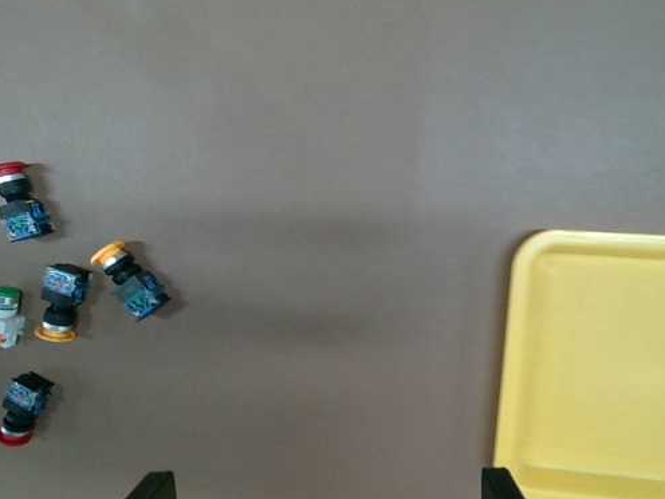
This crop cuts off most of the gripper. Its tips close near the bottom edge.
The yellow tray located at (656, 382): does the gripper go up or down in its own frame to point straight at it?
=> You'd move down.
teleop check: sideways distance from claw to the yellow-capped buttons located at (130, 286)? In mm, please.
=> Looks like 222 mm left.
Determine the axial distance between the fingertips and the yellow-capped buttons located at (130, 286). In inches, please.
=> Looks like 14.4 in.
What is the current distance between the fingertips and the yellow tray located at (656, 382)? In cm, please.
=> 43.1 cm.
